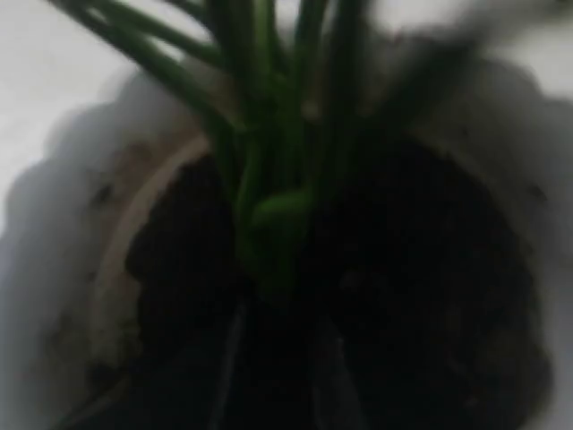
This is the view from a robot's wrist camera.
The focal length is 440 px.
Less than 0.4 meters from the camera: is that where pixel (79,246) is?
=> yes
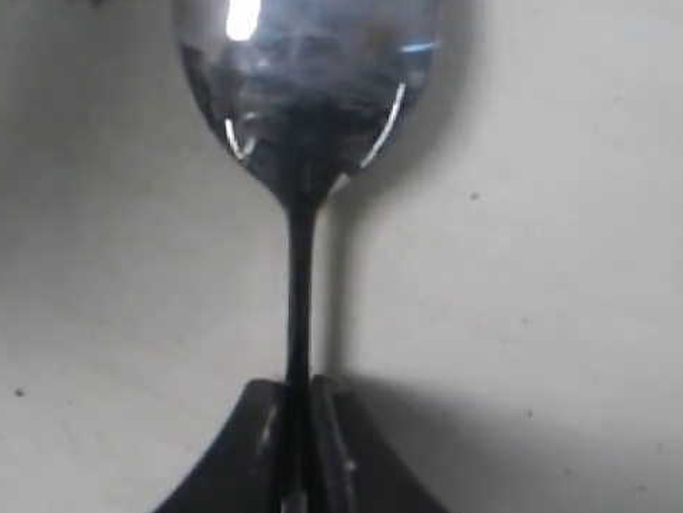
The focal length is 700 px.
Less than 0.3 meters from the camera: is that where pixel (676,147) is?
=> yes
